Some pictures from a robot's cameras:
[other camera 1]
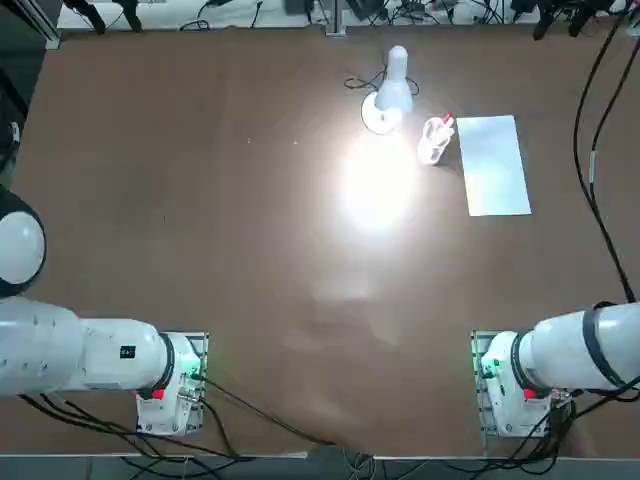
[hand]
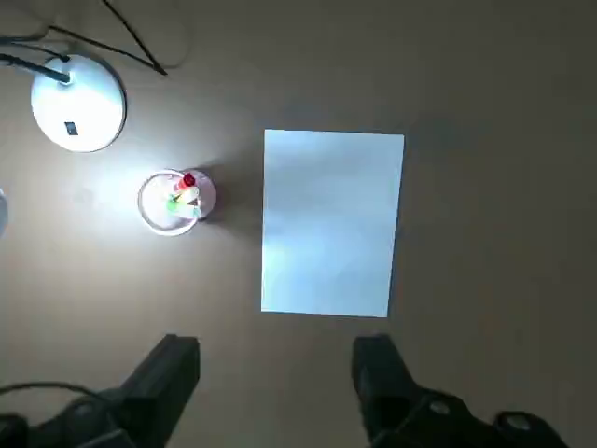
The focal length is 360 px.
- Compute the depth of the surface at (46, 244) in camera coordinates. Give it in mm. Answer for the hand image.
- Around 591 mm
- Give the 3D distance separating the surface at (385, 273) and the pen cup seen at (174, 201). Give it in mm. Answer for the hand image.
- Around 348 mm
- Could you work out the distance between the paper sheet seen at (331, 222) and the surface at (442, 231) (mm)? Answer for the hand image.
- Around 178 mm
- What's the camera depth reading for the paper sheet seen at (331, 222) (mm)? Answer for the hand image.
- Around 576 mm
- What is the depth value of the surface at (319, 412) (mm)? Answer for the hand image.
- Around 645 mm
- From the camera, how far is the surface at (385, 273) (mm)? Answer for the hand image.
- Around 591 mm
